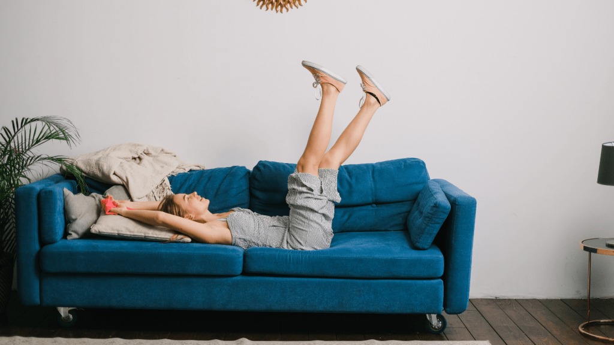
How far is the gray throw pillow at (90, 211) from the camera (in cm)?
209.4
